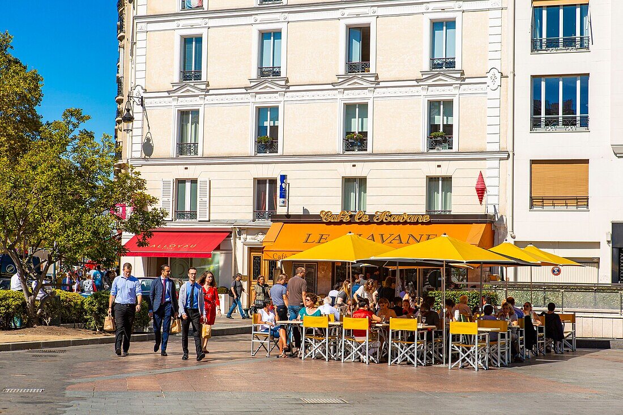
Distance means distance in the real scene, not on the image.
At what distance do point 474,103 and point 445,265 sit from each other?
35.4 feet

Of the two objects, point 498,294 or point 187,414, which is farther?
point 498,294

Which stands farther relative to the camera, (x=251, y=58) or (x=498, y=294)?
(x=251, y=58)

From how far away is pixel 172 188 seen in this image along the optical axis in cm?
3356

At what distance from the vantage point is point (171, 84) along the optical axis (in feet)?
111

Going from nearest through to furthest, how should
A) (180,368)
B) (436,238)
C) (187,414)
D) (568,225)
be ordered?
(187,414) → (180,368) → (436,238) → (568,225)

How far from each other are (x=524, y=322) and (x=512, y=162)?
12183 mm

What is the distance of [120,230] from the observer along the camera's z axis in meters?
23.6

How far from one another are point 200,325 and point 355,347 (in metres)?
3.23

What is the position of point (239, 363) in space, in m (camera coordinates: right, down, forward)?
(-1.40, 3.04, 15.81)

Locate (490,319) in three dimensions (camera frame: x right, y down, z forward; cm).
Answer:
(379, 237, 1719)

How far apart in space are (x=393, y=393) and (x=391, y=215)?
18.6 metres

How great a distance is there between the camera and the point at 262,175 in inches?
1282

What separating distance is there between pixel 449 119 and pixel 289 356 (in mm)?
15839

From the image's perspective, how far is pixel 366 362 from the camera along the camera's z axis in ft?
54.0

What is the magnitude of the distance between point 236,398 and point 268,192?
21968 mm

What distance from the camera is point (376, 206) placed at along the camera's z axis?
31219 mm

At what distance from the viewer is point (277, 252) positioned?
3055 centimetres

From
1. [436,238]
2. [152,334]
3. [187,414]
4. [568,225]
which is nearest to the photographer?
[187,414]

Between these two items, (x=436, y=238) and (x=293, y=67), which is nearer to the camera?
(x=436, y=238)

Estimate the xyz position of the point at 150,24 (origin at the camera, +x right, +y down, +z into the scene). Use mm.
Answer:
(-6859, -7811, 34500)

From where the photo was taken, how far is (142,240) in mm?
26266

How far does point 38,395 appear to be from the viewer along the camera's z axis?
36.3 feet
